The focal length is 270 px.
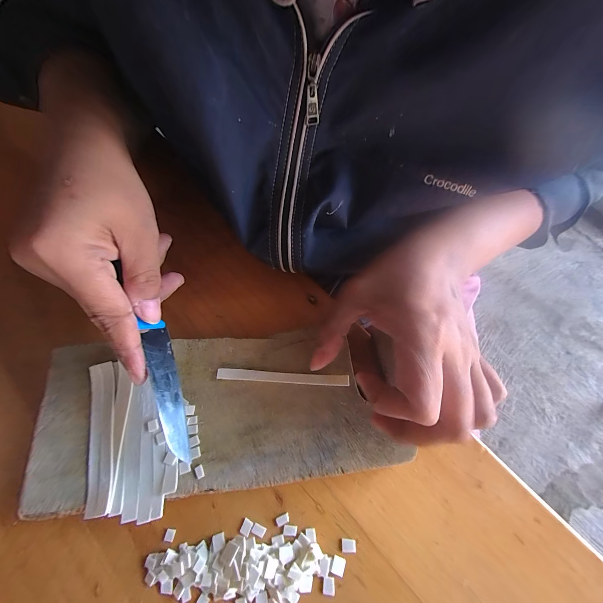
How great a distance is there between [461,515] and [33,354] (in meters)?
0.331

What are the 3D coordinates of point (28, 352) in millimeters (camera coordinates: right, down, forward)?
(-213, 40, 208)

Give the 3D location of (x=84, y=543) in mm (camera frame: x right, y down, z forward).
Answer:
(-138, 154, 170)

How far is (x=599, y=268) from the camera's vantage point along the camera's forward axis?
105.1 cm

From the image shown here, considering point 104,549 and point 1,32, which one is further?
point 1,32

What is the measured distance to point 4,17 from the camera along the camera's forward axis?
21.9cm

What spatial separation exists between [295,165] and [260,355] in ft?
0.454

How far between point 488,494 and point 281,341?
0.570 feet

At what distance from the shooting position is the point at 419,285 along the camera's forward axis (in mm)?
157

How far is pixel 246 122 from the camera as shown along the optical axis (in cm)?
16.6

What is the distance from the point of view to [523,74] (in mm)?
139

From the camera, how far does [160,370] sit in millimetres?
168

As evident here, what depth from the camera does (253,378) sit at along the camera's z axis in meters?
0.192

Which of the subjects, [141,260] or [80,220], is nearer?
[80,220]

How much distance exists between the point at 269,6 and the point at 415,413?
0.223m

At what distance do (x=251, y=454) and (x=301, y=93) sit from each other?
0.236 m

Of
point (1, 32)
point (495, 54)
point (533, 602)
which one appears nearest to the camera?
point (495, 54)

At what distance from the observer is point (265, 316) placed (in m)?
0.221

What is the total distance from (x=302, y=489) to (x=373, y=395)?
0.093 metres

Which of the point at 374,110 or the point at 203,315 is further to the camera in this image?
the point at 203,315

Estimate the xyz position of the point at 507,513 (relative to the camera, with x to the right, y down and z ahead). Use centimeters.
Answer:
(13.5, 13.9, 17.5)

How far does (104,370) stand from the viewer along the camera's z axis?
0.621 ft

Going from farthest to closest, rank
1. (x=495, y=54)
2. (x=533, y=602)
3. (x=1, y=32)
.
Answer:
(x=1, y=32)
(x=533, y=602)
(x=495, y=54)
